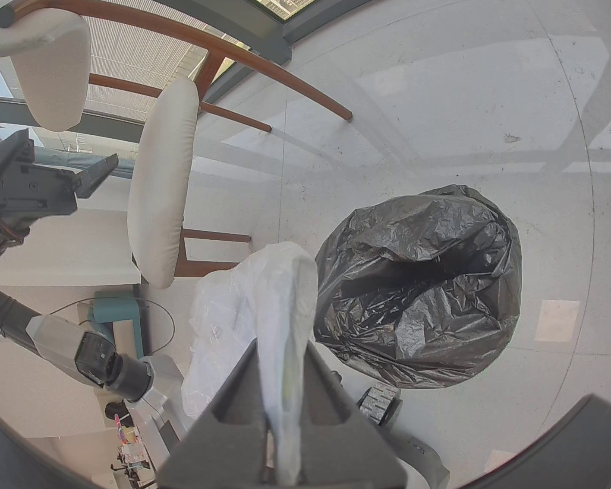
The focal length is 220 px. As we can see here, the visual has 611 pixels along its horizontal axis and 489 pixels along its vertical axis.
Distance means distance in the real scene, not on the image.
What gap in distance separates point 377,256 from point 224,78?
1.13m

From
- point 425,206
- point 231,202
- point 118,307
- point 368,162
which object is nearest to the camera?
point 425,206

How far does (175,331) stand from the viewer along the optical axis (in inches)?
54.29

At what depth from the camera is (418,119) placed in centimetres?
42.5

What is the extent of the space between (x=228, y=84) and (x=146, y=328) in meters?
2.22

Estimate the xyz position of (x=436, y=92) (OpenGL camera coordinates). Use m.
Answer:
(0.298, 0.323, -0.389)

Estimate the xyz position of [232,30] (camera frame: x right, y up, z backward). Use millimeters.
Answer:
(-224, 692, -508)

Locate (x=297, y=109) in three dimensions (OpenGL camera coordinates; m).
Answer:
(-0.018, 0.432, -0.646)

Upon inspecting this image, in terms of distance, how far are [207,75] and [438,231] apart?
0.41m

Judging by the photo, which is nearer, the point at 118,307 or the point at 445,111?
the point at 445,111

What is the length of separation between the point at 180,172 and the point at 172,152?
0.03m

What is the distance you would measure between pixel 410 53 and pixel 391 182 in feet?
1.10

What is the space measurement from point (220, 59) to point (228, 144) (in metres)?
0.69

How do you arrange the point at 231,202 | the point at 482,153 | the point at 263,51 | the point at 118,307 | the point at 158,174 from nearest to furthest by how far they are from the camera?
the point at 158,174
the point at 482,153
the point at 263,51
the point at 231,202
the point at 118,307

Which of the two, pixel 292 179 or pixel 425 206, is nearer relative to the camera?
pixel 425 206

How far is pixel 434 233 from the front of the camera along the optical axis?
0.22 m

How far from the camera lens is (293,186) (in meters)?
0.68

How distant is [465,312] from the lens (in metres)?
0.20

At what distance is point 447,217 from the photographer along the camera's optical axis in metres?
0.21

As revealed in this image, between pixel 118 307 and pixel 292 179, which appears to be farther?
pixel 118 307

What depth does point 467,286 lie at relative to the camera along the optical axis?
199 millimetres

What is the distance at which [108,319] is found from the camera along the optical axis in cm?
143.1

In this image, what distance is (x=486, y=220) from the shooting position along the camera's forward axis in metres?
0.19
